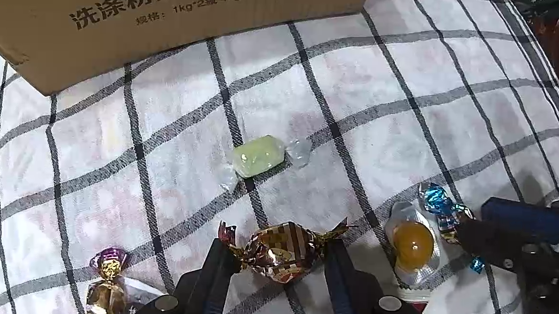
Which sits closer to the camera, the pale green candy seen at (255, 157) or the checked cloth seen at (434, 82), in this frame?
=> The pale green candy
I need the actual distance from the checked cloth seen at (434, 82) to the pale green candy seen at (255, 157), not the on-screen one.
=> About 14.0 cm
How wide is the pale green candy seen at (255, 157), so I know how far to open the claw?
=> About 1.7 cm
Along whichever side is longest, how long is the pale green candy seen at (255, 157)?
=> About 2.9 cm
